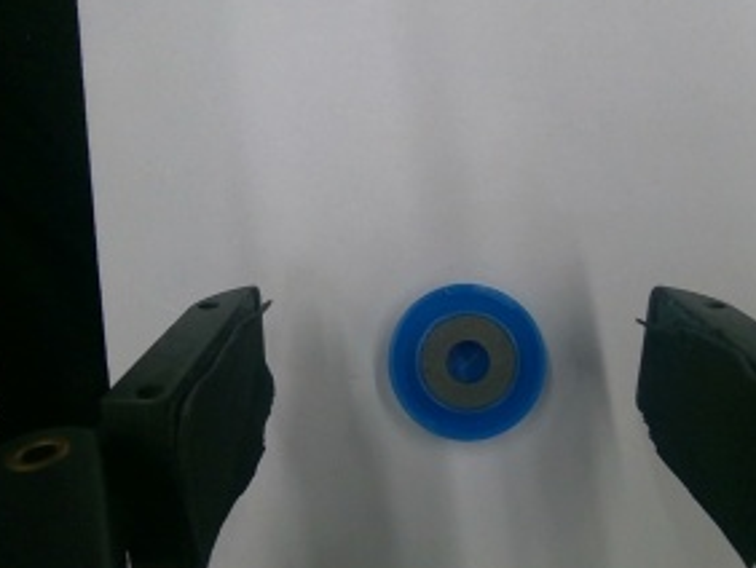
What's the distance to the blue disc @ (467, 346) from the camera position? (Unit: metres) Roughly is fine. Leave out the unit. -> 0.11
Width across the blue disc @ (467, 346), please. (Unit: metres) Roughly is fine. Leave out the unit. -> 0.03
